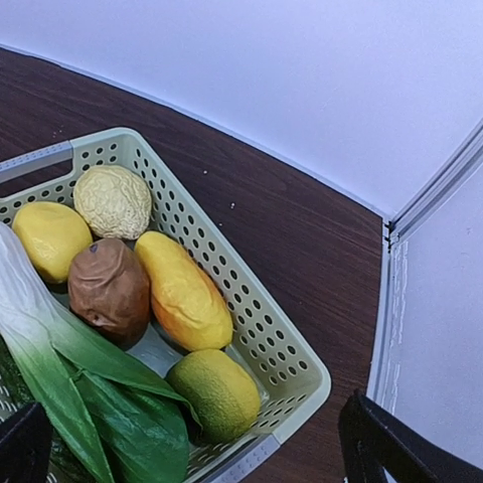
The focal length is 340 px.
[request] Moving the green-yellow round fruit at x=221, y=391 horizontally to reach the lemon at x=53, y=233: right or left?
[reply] left
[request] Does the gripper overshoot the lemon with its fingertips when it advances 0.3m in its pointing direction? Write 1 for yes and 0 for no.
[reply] 1
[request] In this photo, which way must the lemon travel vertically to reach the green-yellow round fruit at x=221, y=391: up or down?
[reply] down
